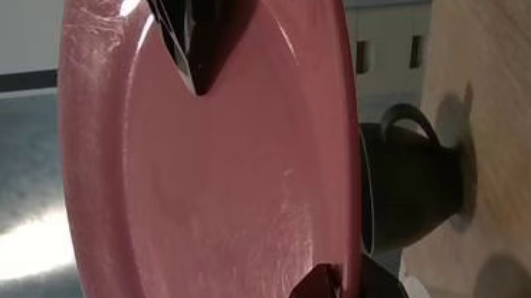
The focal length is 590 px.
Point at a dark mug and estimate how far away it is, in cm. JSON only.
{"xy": [409, 173], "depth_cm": 36.6}
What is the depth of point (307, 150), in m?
0.124
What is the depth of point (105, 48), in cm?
20.7
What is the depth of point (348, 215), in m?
0.089
